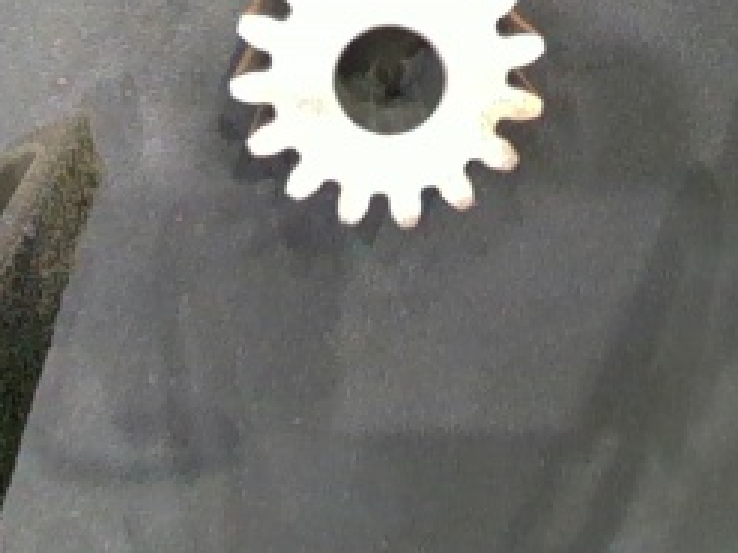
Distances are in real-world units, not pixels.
For the log: distance between the spot at pixel 121,530 and the spot at pixel 273,551? Answer: 0.03 metres
Ranking the spot at pixel 333,76 and the spot at pixel 121,530 by distance from the camera, which comes out farther? Answer: the spot at pixel 121,530
How far back from the lens is the spot at pixel 255,342? Answer: 0.17 metres
please estimate depth for the spot at pixel 112,366 Answer: 0.17 metres
Looking at this photo, what's the depth of the spot at pixel 273,551? Answer: 0.19 metres
